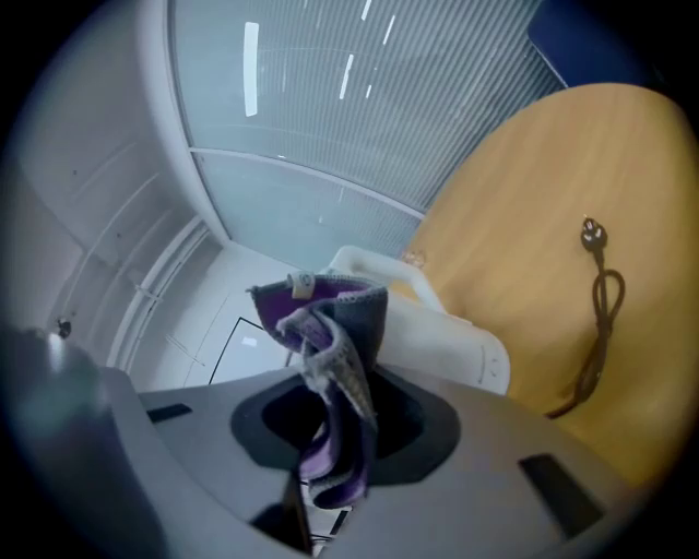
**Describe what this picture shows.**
A wide-angle view from a gripper shows a crumpled grey and purple piece of fabric in front of a white plastic object, with a black cable lying on a wooden surface and a glass panel behind.

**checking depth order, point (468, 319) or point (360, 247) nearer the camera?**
point (468, 319)

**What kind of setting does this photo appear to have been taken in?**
An indoor room with glass panels

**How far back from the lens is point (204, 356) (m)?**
1.353

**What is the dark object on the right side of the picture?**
It is a black power cable with a plug on its end.

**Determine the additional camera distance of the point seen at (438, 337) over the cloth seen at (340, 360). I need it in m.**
0.082

